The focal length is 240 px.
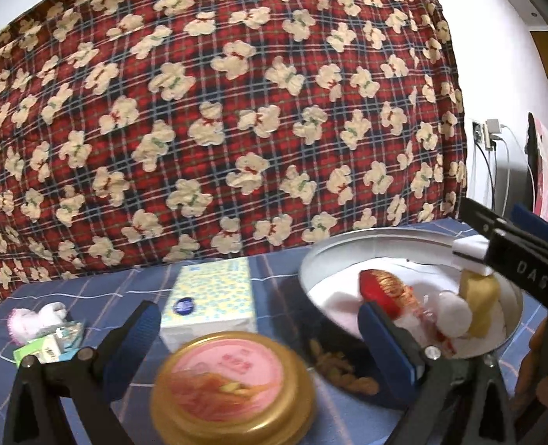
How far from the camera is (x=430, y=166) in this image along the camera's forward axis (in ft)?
1.626

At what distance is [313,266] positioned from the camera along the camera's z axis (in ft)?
0.964

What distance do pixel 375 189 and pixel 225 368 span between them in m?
0.461

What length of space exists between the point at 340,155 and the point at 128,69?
16.83 inches

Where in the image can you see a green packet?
[43, 348]

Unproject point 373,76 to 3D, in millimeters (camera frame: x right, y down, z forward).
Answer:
(220, -318, 414)

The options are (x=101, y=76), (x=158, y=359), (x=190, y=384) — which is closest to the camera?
(x=190, y=384)

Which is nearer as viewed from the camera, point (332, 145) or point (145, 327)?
point (145, 327)

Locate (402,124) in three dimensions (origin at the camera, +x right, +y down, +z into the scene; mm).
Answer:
(284, -218, 441)

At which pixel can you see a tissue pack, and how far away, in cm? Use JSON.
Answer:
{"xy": [211, 303], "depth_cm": 21.1}

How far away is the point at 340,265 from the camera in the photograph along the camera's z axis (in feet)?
1.114

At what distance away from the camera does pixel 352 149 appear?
1.471 ft

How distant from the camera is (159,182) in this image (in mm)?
362

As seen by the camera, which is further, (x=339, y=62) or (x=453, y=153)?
(x=453, y=153)

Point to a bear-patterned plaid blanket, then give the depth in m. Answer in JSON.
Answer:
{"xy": [226, 124], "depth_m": 0.366}

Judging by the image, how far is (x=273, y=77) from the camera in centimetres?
36.4

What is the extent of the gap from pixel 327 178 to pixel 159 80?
0.355 m

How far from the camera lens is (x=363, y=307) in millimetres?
103

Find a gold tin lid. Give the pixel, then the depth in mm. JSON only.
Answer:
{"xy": [232, 389], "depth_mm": 118}

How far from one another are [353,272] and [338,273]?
0.023m

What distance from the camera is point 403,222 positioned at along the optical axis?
52.3 cm
